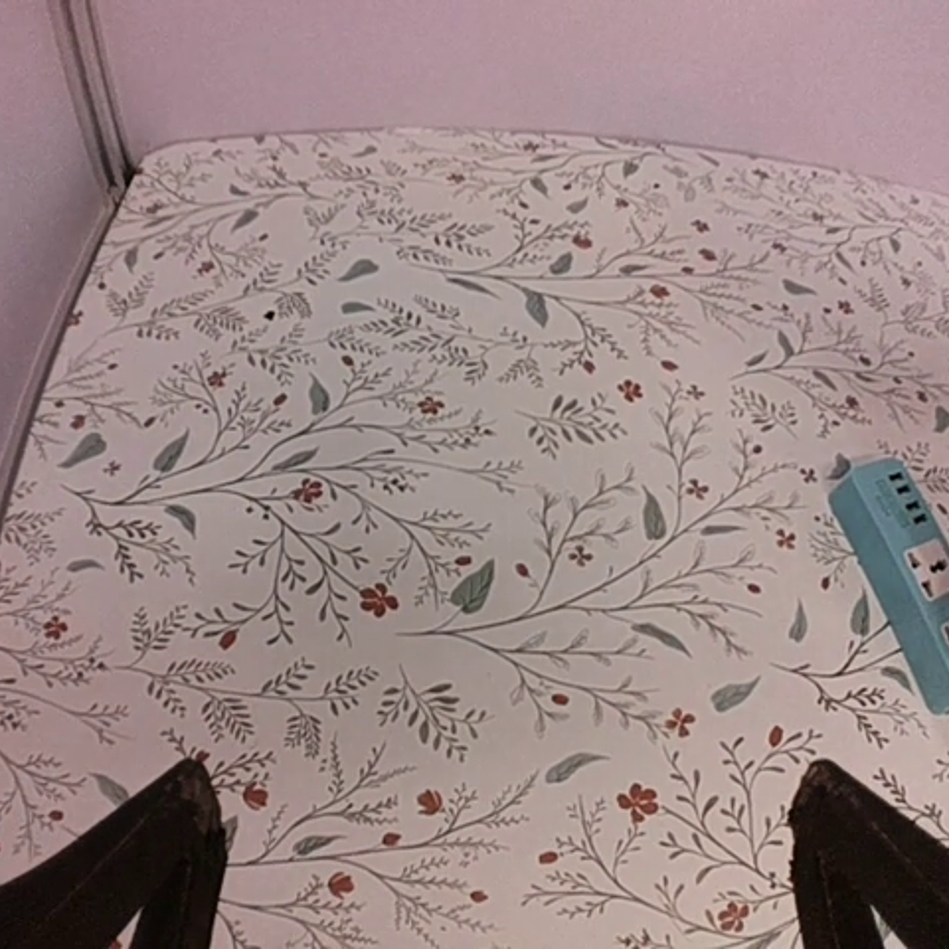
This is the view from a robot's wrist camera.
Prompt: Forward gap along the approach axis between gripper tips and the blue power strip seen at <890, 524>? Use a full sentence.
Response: The gripper's remaining advance to be level with the blue power strip seen at <890, 524> is 0.247 metres.

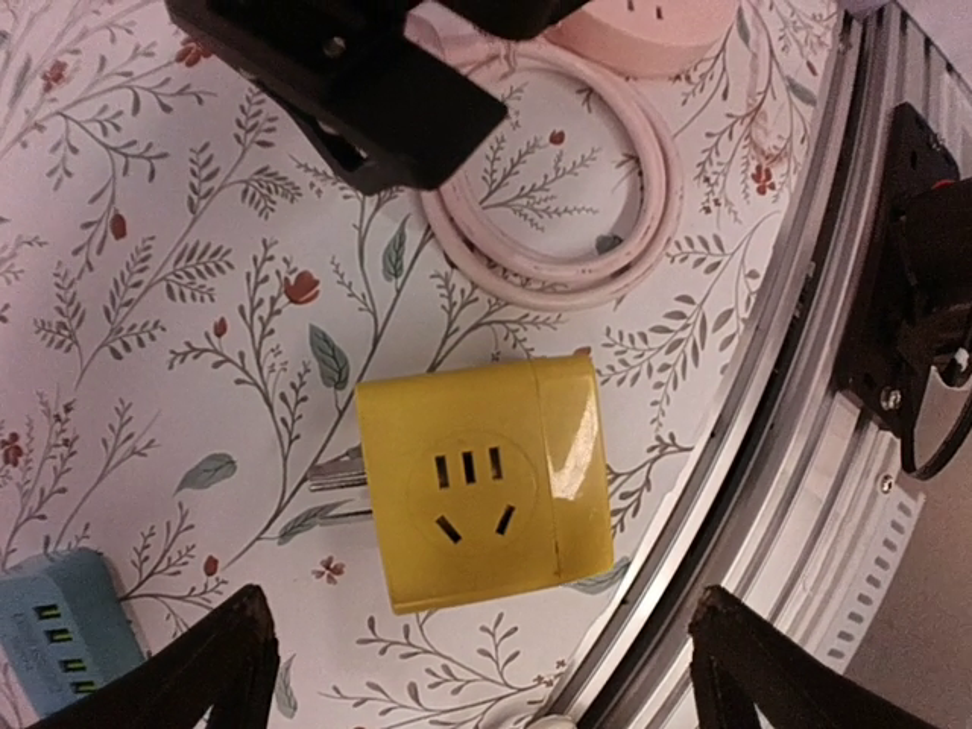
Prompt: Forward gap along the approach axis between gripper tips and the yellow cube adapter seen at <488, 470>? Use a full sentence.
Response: The gripper's remaining advance to be level with the yellow cube adapter seen at <488, 470> is 0.035 metres.

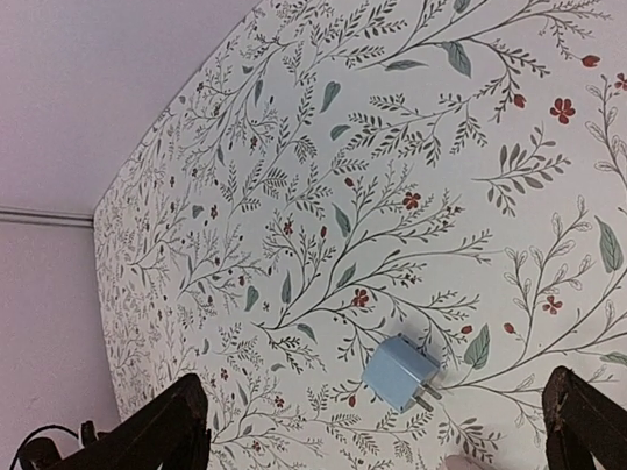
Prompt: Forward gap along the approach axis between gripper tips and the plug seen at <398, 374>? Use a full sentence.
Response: The gripper's remaining advance to be level with the plug seen at <398, 374> is 0.119 metres.

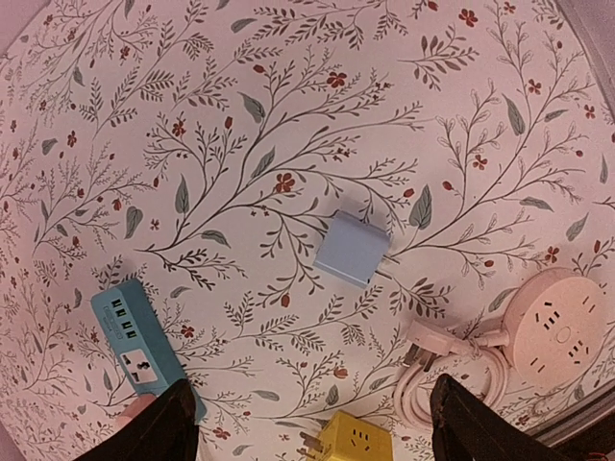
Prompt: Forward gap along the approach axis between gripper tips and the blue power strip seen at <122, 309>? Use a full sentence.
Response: The gripper's remaining advance to be level with the blue power strip seen at <122, 309> is 0.140 metres.

